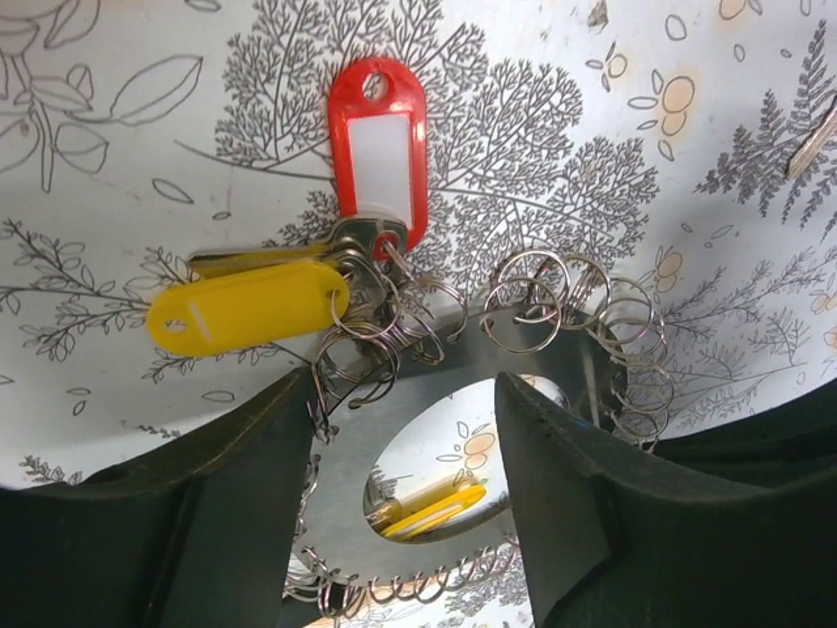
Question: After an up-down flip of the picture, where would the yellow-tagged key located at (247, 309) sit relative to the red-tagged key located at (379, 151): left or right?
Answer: left

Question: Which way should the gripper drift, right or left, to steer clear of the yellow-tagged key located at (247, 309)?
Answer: right

